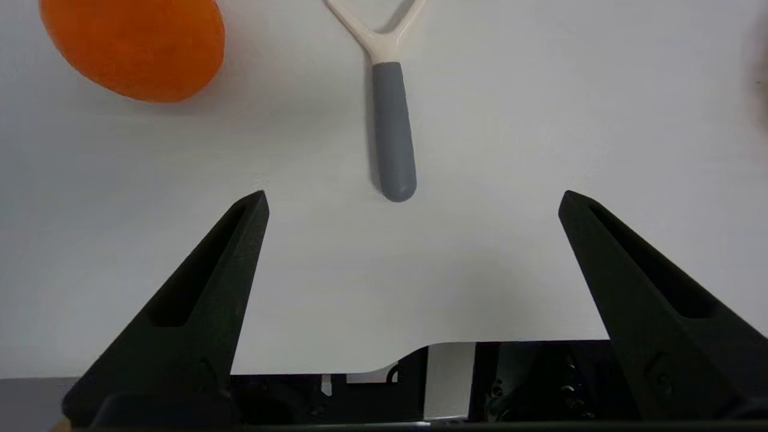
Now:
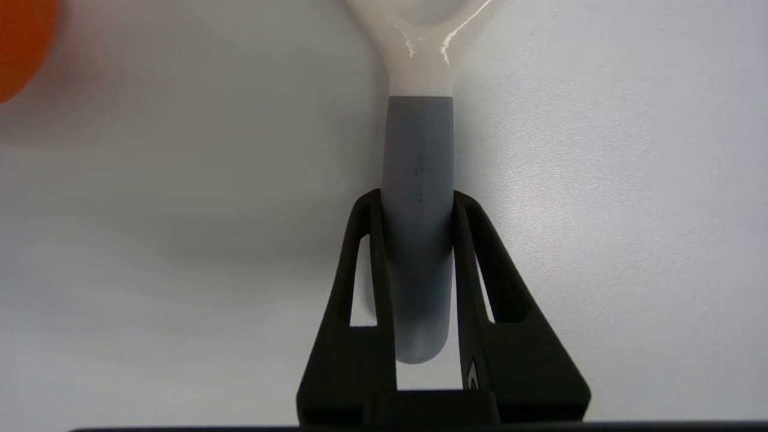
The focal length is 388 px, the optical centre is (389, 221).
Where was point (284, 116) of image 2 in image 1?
[320, 88]
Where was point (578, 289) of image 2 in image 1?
[482, 163]
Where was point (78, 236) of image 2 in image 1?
[221, 163]
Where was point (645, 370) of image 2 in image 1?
[534, 211]
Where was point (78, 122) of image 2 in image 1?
[224, 103]
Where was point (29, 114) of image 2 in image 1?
[202, 102]
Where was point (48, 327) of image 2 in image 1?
[203, 219]
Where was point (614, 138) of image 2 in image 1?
[479, 79]
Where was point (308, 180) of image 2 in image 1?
[334, 118]
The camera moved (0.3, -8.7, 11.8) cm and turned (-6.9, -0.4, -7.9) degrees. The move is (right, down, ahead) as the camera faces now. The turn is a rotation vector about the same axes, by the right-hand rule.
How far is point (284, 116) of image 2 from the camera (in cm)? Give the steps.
In image 1: (320, 88)
Lens distortion: small
Corrected for the turn = (320, 88) rotated by (6.9, 0.4, 7.9) degrees = (342, 25)
Parallax in y = 25 - 116 = -91 px
Pixels from centre = 25 - 221 = -196 px
Depth = (focal length * move down - pixels from centre * move ahead) / parallax = (388 * (-8.7) - (-196) * 11.8) / (-91) = (-3375.6 - (-2312.8)) / (-91) = -1062.8 / (-91) = 11.7 cm
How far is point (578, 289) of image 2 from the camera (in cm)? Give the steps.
In image 1: (482, 163)
Lens distortion: small
Corrected for the turn = (482, 163) rotated by (6.9, 0.4, 7.9) degrees = (498, 128)
Parallax in y = 128 - 289 = -161 px
Pixels from centre = 128 - 221 = -93 px
Depth = (focal length * move down - pixels from centre * move ahead) / parallax = (388 * (-8.7) - (-93) * 11.8) / (-161) = (-3375.6 - (-1097.4)) / (-161) = -2278.2 / (-161) = 14.2 cm
